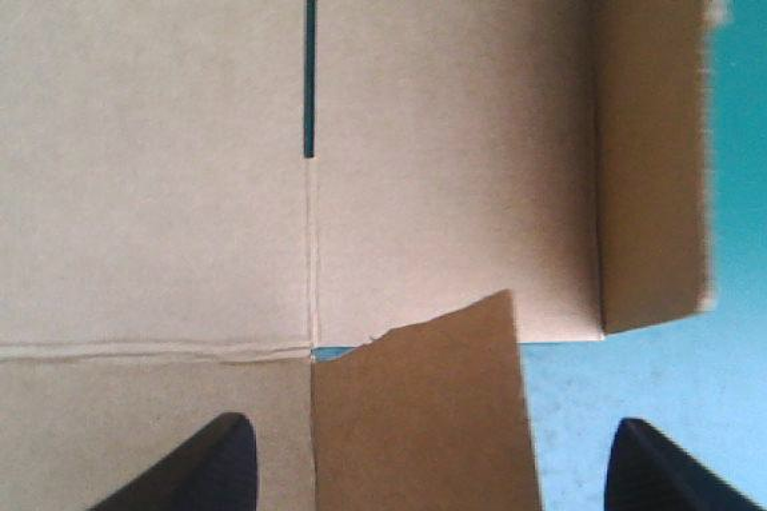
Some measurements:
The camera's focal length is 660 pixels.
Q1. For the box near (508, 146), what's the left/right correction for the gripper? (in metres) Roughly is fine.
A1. 0.03 right

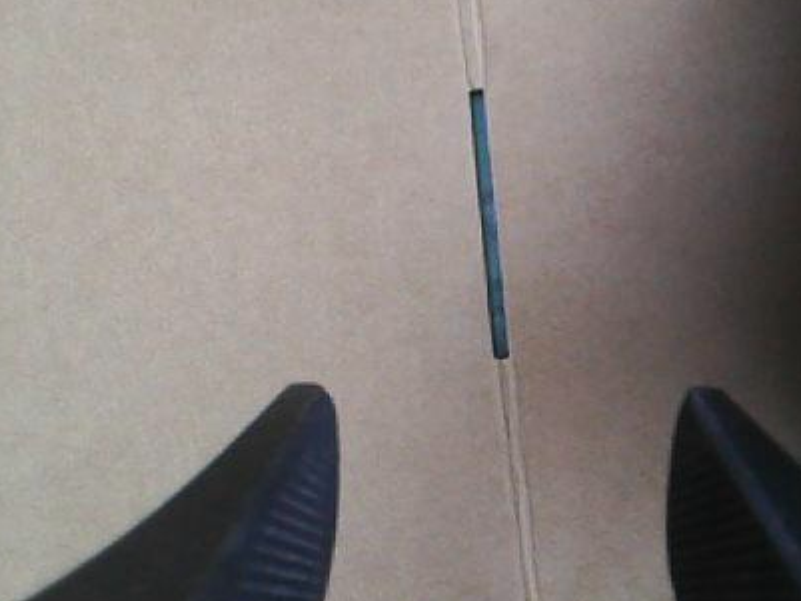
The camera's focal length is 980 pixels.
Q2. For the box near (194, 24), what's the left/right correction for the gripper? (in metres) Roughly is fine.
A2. 0.07 left

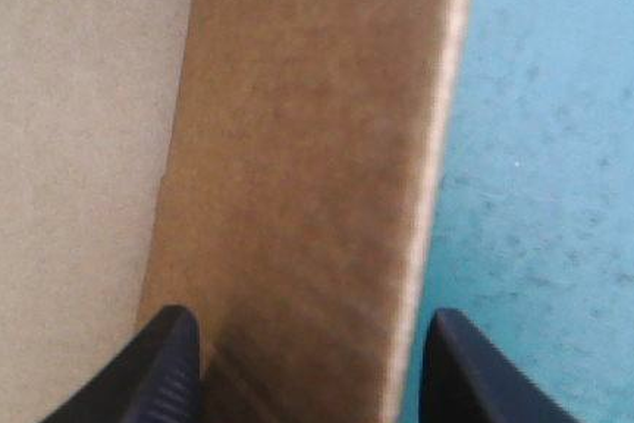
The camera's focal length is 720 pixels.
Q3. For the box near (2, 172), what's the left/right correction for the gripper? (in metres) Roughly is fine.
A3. 0.08 left

